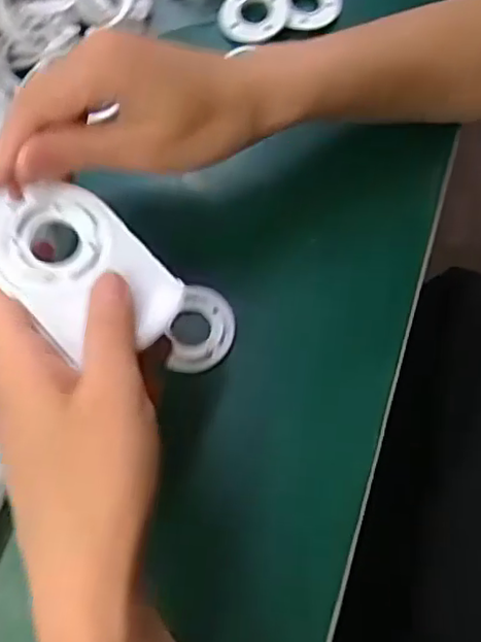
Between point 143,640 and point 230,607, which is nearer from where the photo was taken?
point 143,640

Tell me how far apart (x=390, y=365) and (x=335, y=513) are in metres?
0.080

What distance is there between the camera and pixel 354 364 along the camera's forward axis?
0.355 m

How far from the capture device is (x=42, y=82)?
0.262 metres

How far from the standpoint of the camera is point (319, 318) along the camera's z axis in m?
0.360

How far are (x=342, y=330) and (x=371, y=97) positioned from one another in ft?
0.407

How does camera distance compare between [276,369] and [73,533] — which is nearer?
[73,533]

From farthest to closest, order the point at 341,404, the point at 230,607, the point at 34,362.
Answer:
the point at 341,404 > the point at 230,607 > the point at 34,362

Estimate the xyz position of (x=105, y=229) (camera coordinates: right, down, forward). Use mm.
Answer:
(-59, -40, 281)

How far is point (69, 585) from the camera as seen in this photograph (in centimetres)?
21.9

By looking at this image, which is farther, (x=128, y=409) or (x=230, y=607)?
(x=230, y=607)

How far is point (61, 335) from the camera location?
0.264 meters

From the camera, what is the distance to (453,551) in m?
0.337

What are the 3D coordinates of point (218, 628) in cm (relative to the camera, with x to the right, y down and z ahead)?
(-1.0, 13.2, 30.6)

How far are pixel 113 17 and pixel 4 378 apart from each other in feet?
0.844

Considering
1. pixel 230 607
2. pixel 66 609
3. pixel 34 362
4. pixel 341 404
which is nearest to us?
pixel 66 609

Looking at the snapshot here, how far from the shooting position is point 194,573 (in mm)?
312

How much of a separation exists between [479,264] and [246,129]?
0.906 m

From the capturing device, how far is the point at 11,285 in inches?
10.46

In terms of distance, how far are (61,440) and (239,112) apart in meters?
0.156

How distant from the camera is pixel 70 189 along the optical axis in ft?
0.924

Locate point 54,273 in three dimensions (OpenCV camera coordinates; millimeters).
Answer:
(-78, -20, 272)

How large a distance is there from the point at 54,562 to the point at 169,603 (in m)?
0.099
